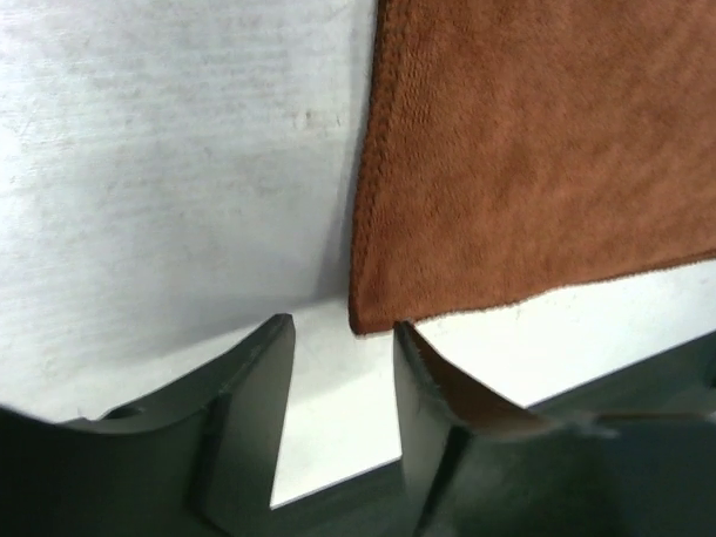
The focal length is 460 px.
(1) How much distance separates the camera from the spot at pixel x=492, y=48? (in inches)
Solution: 5.1 in.
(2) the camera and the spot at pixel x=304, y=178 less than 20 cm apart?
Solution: yes
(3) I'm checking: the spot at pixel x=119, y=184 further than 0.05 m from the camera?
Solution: yes
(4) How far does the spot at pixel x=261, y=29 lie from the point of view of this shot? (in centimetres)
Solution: Somewhere near 11.0 cm.
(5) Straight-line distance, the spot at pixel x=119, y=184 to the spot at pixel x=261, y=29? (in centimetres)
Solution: Estimated: 5.2 cm.
